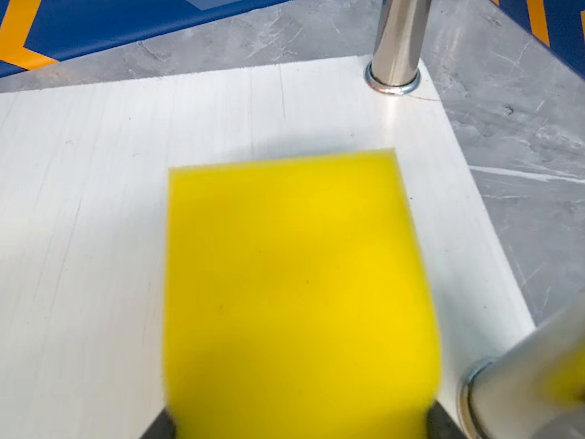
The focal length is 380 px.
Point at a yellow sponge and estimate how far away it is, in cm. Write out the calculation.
Pixel: (305, 354)
Edges: (165, 350), (439, 350)
Span in pixels = 439 − 165 = 274 px
Physical span ≈ 6.6 cm
Depth = focal length × physical span ÷ span in pixels = 380 × 6.6 ÷ 274 = 9.2 cm
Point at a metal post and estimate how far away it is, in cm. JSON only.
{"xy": [406, 37], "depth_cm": 18.4}
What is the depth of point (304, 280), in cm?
10.0
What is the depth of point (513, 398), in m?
0.10
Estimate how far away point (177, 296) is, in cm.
9.7
